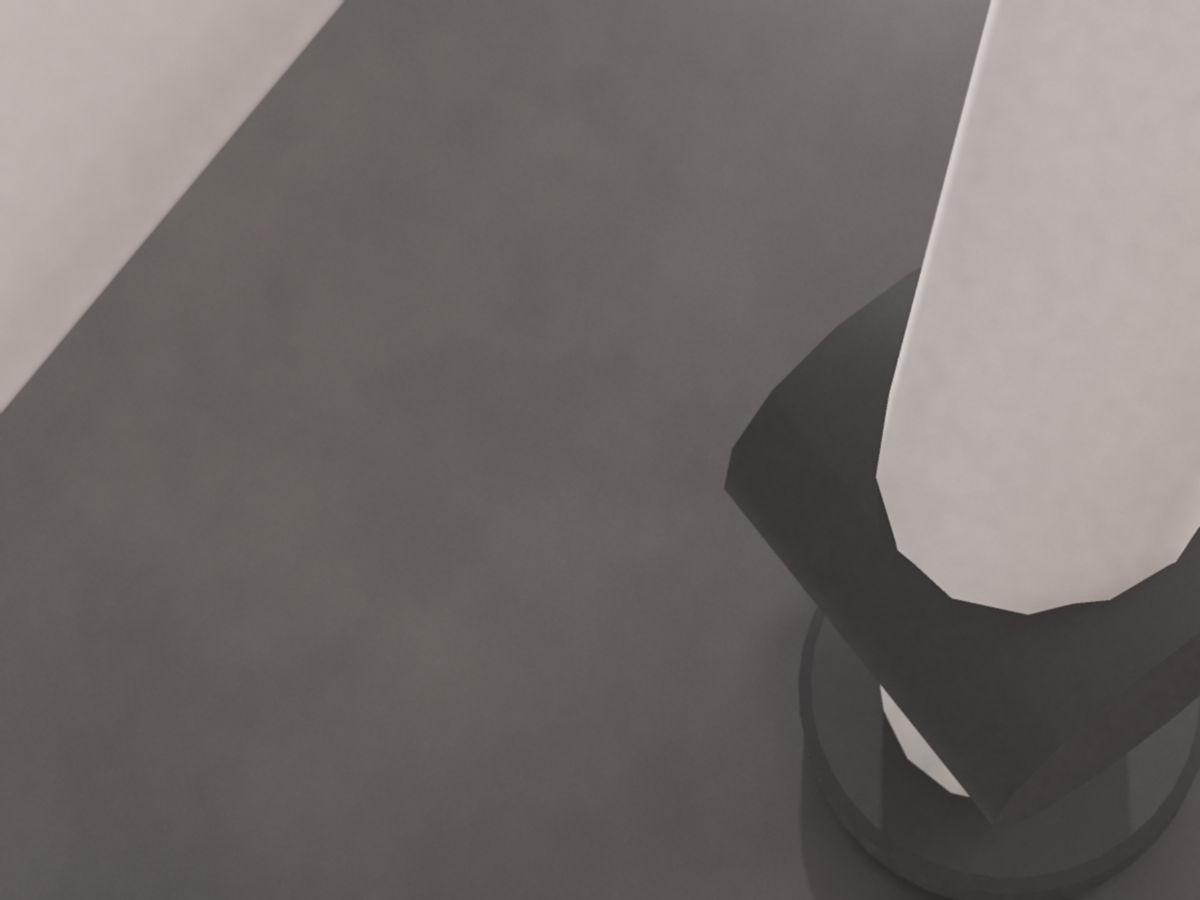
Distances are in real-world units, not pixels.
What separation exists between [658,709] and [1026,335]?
1.131ft

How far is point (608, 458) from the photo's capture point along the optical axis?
72.0 centimetres

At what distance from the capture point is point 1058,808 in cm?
62.7

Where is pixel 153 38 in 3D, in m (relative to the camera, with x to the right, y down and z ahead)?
(-0.030, -0.027, 0.148)

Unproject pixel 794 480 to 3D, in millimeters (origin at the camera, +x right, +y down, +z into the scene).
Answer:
(42, 7, 484)

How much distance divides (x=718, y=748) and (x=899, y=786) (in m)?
0.069

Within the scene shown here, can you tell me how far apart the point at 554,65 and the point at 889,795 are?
287mm

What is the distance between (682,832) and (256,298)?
236 millimetres

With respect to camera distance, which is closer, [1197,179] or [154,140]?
[154,140]

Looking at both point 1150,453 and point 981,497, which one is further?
point 981,497

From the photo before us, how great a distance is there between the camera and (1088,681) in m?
0.445

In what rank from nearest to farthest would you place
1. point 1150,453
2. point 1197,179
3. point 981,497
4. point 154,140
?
point 154,140 < point 1197,179 < point 1150,453 < point 981,497

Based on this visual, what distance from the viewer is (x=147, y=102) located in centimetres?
15.2

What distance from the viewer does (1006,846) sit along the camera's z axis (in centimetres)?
62.6

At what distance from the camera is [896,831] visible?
0.632m

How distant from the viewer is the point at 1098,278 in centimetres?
33.8

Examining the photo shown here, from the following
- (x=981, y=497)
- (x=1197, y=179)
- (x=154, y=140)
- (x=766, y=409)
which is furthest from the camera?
(x=766, y=409)

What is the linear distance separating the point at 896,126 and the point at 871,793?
0.234 meters

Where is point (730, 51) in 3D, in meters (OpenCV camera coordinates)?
(0.045, -0.137, 0.762)

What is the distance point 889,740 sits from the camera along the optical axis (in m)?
0.641

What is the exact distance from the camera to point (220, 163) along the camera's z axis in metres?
0.779

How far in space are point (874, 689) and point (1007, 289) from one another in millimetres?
303
